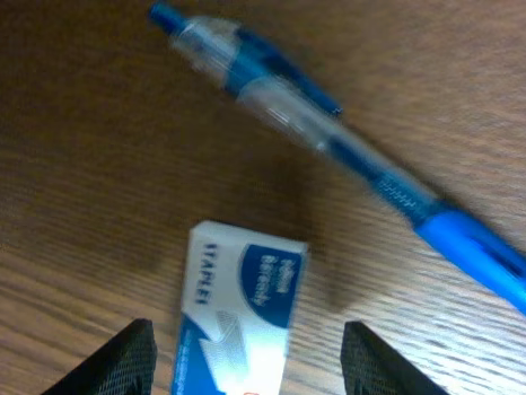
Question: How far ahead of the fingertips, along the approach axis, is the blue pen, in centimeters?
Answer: 2.7 centimeters

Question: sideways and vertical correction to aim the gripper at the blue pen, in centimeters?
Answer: 0.1 centimeters left, 6.4 centimeters up

